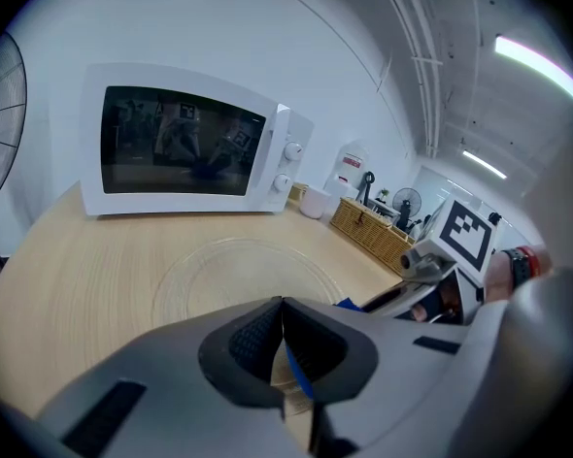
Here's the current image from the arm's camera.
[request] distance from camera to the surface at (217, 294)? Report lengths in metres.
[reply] 0.159 metres
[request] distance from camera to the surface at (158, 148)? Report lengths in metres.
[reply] 0.167 metres
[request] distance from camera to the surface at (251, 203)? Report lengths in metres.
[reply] 0.331 metres
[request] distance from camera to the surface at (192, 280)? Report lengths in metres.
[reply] 0.160 metres
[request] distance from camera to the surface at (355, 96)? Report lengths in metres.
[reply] 1.129 metres
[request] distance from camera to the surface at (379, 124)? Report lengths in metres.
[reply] 1.607 metres
